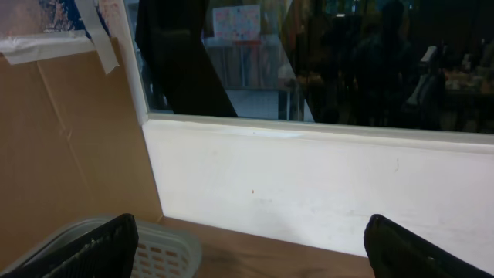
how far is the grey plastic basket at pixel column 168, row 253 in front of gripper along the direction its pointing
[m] 0.256 metres.
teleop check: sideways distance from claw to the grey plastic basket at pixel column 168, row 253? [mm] Left by 151 millimetres.
